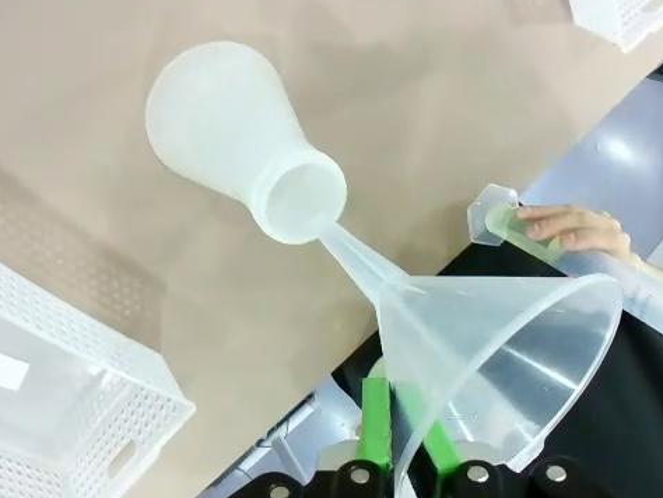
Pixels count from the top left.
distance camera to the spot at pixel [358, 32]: 0.390 m
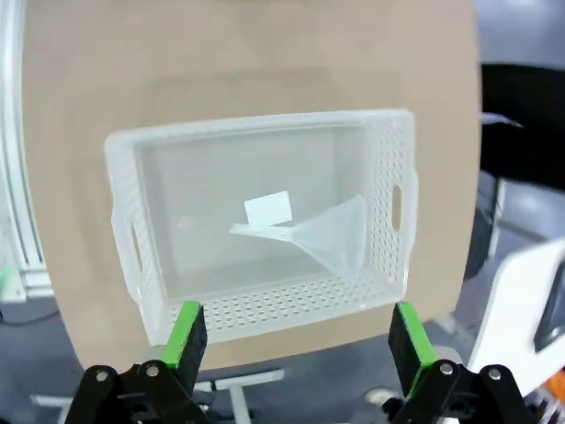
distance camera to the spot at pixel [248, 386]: 1.418 m
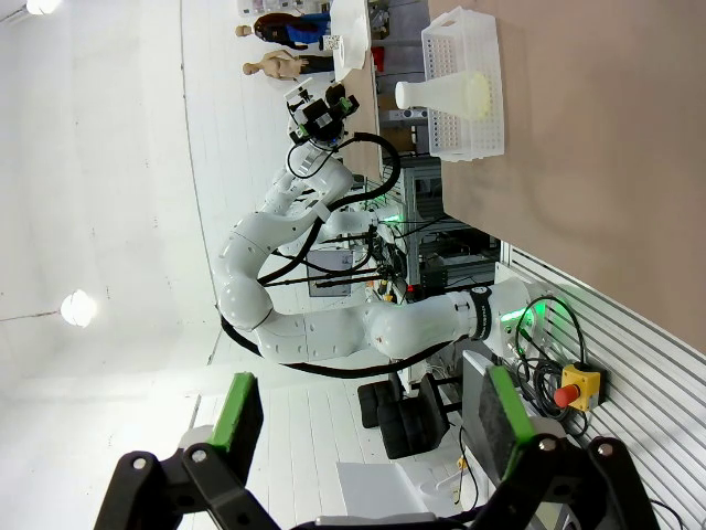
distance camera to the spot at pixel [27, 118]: 3.068 m
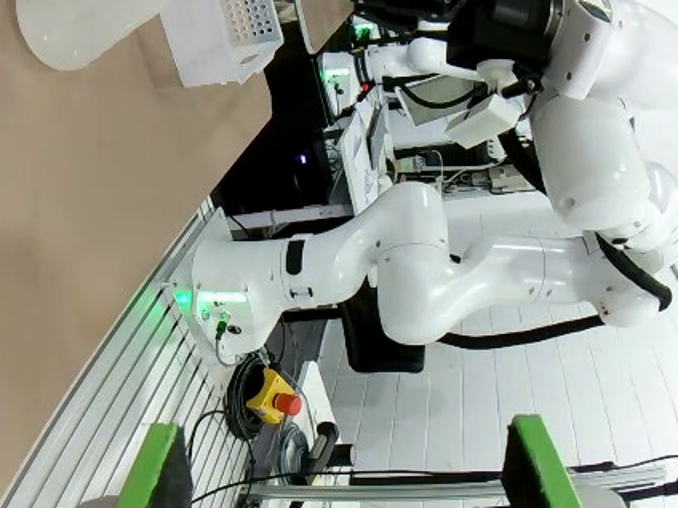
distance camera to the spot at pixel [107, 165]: 0.492 m
